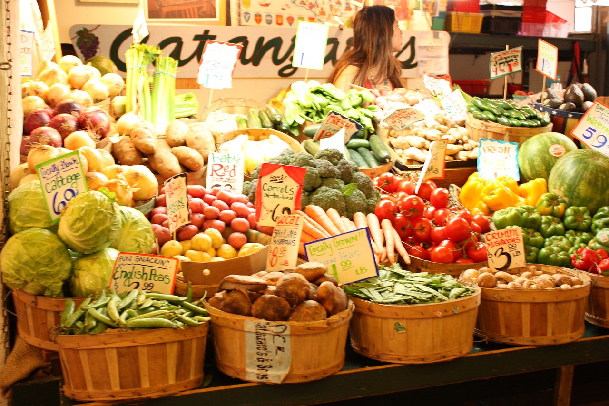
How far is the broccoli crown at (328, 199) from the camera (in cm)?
309.6
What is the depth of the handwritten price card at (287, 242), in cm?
238.1
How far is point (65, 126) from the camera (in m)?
3.109
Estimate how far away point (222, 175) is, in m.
3.305
